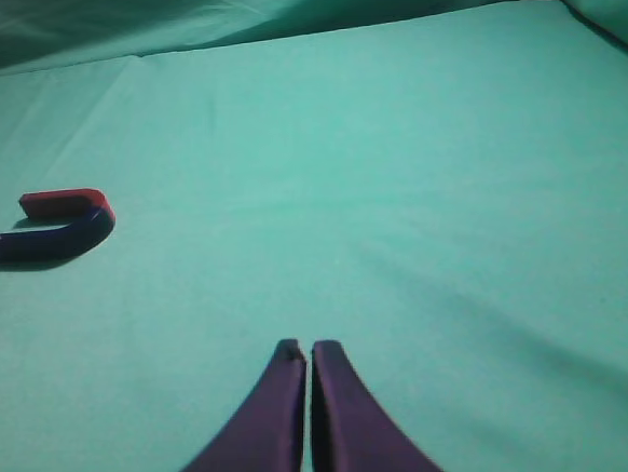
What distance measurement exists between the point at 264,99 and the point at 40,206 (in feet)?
0.767

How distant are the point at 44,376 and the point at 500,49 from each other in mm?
492

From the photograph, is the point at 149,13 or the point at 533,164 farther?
the point at 149,13

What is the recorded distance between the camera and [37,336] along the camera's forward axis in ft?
1.055

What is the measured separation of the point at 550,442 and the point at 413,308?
0.305 ft

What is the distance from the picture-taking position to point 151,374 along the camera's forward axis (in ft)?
0.943

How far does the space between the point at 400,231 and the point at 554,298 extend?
10.0cm

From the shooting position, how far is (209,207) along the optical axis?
1.317 ft

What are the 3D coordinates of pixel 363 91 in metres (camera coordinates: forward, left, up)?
(0.513, -0.048, 0.141)

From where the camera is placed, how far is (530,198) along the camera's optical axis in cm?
35.5

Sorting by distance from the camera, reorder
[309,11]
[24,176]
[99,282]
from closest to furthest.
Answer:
[99,282] < [24,176] < [309,11]

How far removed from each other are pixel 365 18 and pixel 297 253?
1.427 feet

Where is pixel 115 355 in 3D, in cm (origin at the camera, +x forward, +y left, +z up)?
(30.1, 11.1, -6.7)

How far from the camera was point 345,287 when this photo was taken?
0.317m

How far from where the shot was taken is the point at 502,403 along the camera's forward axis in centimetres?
24.8

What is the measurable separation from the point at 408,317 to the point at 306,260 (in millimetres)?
78

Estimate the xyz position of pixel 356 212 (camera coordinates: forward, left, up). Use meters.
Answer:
(0.371, -0.030, 0.017)

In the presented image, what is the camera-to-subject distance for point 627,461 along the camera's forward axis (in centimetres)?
22.1

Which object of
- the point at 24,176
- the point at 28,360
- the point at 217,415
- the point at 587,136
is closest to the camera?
the point at 217,415

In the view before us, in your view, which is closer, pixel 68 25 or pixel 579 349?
pixel 579 349

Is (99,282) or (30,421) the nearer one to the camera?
(30,421)

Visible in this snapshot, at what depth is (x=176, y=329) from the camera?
1.016 feet

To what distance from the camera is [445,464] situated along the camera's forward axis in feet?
0.754
